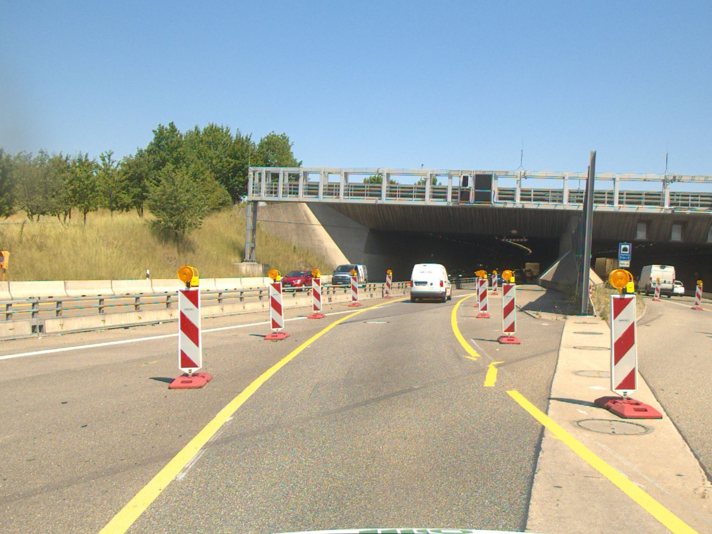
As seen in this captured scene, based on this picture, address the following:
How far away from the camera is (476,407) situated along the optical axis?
806cm

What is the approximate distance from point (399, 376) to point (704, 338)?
1177cm

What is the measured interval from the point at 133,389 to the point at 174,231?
165 ft

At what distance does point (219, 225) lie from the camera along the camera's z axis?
6818cm

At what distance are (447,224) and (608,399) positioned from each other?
236 feet

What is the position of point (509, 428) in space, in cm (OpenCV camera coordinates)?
(150, 151, 697)

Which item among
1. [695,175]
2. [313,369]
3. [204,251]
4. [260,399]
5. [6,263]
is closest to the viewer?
[260,399]

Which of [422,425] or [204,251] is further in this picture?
[204,251]

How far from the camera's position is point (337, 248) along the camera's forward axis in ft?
261

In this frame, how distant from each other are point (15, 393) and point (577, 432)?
6.75 meters

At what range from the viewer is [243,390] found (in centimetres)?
953

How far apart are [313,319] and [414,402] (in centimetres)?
1475

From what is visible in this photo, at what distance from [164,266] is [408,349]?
40407 mm

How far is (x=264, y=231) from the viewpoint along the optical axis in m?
74.2

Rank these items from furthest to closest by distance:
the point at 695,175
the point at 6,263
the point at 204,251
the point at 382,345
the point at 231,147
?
the point at 231,147 → the point at 204,251 → the point at 695,175 → the point at 6,263 → the point at 382,345

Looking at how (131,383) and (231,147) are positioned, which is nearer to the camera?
(131,383)

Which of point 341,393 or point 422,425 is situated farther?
point 341,393

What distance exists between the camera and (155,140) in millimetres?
68958

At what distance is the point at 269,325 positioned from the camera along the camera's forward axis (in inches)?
788

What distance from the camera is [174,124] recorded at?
224 ft

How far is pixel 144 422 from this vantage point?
719cm

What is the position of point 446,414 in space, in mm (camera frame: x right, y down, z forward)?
(962, 1496, 7645)

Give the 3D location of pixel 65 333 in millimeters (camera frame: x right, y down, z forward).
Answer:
(-6962, 1508, 17486)
